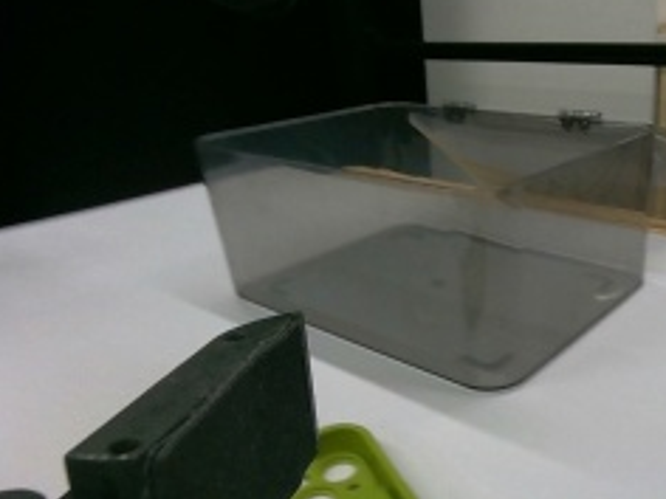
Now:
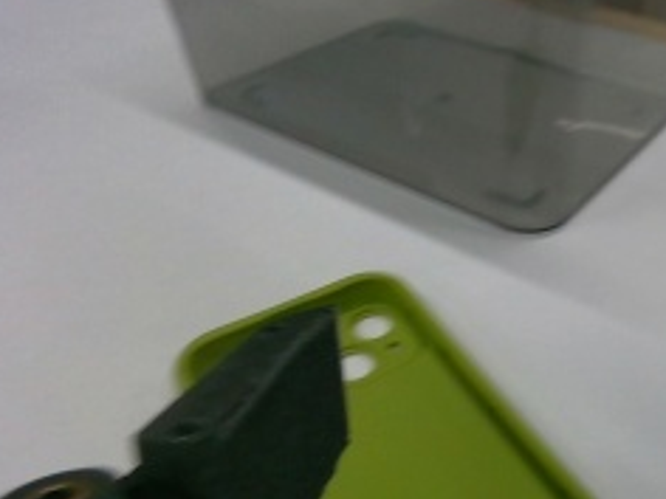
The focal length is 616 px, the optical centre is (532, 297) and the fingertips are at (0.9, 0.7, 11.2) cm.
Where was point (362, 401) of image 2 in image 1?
out of view
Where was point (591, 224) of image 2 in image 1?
[549, 381]
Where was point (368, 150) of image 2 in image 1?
[361, 327]
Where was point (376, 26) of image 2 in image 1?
[391, 229]
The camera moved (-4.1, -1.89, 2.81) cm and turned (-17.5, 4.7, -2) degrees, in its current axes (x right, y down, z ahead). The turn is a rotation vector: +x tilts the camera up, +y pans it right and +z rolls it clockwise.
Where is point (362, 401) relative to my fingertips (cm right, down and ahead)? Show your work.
In image 1: out of view, so can't triangulate
Estimated depth ≈ 18.9 cm
Right of the camera = (x − centre x) × depth ÷ focal length = (362 − 532) × 18.9 ÷ 616 = -5.2 cm
Down from the camera = (y − centre y) × depth ÷ focal length = (401 − 297) × 18.9 ÷ 616 = 3.2 cm
Offset = (right, down, depth) − fingertips = (-5.2, 3.2, 18.9) − (0.9, 0.7, 11.2) = (-6.1, 2.5, 7.7) cm
Would the fingertips close on that exact spot? no
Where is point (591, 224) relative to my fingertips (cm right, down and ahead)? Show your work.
In image 1: (549, 381)
Lens distortion: small
Corrected for the turn = (549, 381) rotated by (17.5, -4.7, 2) degrees = (498, 191)
Parallax in x = 498 − 591 = -93 px
Pixels from centre = 498 − 532 = -34 px
Depth = (focal length × move right − pixels from centre × move ahead) ÷ parallax = (616 × (-4.1) − (-34) × 2.81) ÷ (-93) = (-2525.6 − (-95.54)) ÷ (-93) = -2430.06 ÷ (-93) = 26.1 cm
Right of the camera = (x − centre x) × depth ÷ focal length = (591 − 532) × 26.1 ÷ 616 = 2.5 cm
Down from the camera = (y − centre y) × depth ÷ focal length = (224 − 297) × 26.1 ÷ 616 = -3.1 cm
Offset = (right, down, depth) − fingertips = (2.5, -3.1, 26.1) − (0.9, 0.7, 11.2) = (1.6, -3.8, 14.9) cm
Would the fingertips close on that exact spot? no
